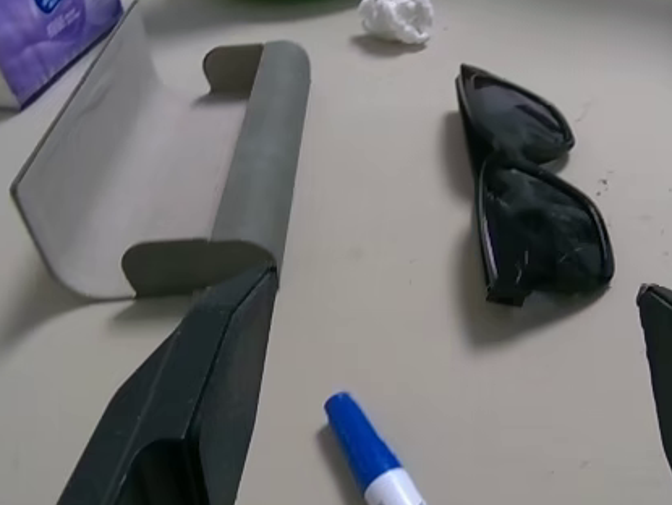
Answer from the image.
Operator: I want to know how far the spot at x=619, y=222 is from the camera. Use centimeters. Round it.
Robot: 26
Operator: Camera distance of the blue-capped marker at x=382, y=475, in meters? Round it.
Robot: 0.18
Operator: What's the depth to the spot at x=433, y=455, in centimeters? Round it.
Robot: 20
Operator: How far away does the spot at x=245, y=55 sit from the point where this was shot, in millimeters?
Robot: 347
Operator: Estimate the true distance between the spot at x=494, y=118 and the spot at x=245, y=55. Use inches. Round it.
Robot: 6
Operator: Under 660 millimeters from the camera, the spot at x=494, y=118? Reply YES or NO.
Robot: YES.
